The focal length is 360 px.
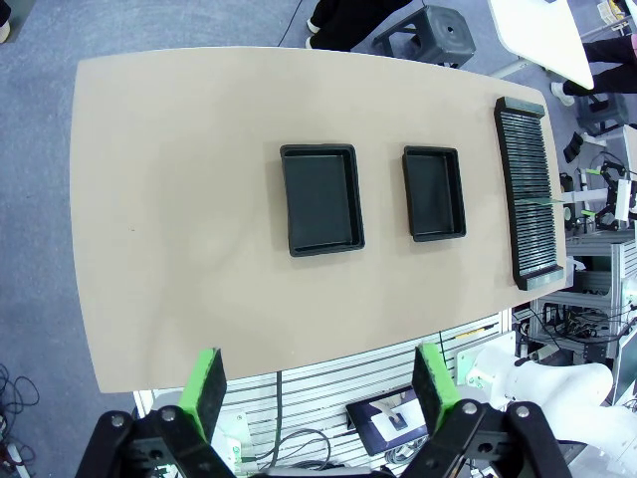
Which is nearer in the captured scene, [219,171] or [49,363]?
[219,171]

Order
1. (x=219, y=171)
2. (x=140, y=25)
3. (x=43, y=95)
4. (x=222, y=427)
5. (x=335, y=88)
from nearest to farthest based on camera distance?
(x=219, y=171) < (x=335, y=88) < (x=222, y=427) < (x=43, y=95) < (x=140, y=25)

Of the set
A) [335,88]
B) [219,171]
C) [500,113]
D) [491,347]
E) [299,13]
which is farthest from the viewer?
[299,13]

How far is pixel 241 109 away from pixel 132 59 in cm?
22.9

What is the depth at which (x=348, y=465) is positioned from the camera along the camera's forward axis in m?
0.812

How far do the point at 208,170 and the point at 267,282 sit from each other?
21.5 cm

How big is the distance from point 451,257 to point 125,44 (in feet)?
5.091

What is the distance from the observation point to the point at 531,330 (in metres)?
1.920

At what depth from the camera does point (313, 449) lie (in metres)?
0.784

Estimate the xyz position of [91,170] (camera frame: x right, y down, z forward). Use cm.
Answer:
(-38.1, -12.2, 50.7)

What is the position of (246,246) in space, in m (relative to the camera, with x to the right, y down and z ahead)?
(-0.123, 0.005, 0.597)

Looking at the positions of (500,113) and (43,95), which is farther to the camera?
(43,95)

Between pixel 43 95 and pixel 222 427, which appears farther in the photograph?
pixel 43 95

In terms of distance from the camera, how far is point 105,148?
20.23 inches

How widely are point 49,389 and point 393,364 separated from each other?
1.451 meters

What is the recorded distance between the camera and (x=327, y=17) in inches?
54.48

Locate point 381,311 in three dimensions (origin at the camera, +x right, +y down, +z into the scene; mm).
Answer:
(122, 132, 684)

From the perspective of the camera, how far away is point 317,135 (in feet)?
2.089

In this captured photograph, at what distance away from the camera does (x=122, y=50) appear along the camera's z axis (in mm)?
1249

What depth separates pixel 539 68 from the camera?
2178mm

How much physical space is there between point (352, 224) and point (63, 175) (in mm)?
1268

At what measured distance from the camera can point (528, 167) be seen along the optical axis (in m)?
0.803

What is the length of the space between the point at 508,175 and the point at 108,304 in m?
0.899
